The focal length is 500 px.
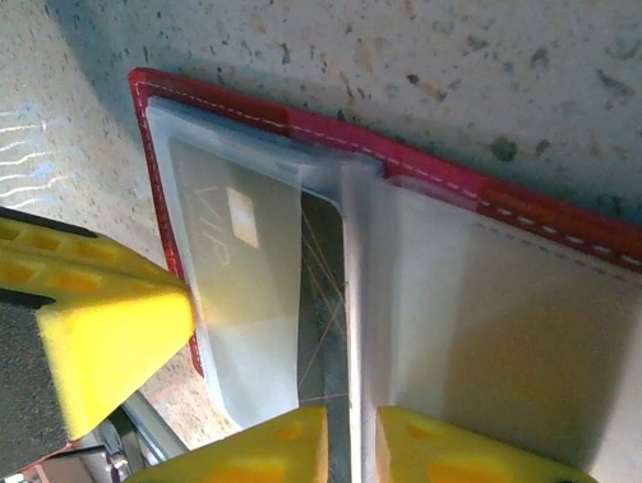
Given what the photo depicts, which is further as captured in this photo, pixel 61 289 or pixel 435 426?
pixel 61 289

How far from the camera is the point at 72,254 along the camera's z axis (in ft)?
0.437

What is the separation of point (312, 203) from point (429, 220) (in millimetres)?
20

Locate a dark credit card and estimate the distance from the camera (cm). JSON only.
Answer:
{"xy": [323, 280], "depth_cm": 8.6}

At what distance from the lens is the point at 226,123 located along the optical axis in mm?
97

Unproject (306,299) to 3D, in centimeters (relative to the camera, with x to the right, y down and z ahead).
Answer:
(-0.2, 1.1, 9.2)

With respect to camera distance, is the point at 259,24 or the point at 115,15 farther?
the point at 115,15

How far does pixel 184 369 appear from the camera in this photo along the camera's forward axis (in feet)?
0.672

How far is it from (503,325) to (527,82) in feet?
0.104

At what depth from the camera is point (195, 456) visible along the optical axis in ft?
0.233

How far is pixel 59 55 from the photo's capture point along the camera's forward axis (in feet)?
0.606

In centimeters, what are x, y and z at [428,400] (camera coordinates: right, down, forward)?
(1.8, 2.7, 8.3)

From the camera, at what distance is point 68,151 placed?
8.61 inches

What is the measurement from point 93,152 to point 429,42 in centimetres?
16.2

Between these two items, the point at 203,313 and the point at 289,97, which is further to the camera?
the point at 203,313

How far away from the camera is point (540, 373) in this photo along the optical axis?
0.065 metres

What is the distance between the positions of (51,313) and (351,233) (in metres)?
0.068

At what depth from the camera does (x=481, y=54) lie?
0.208ft
